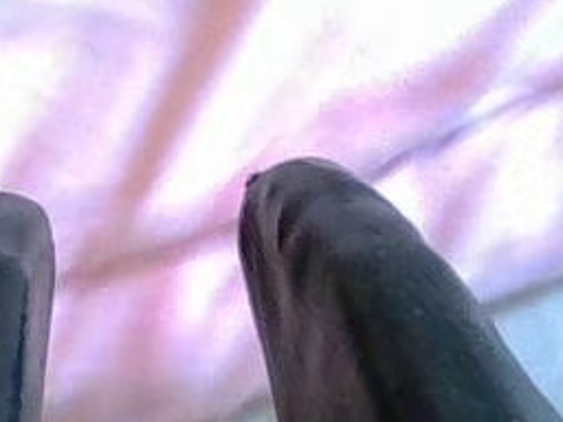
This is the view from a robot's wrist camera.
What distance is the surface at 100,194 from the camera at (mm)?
215 mm
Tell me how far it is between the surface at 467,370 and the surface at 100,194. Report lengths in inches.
6.4 in
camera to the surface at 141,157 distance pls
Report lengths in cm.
21.4 cm
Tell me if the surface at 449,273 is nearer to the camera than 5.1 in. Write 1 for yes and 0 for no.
1
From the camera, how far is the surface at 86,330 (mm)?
221 mm
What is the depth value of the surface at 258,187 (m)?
0.103 m
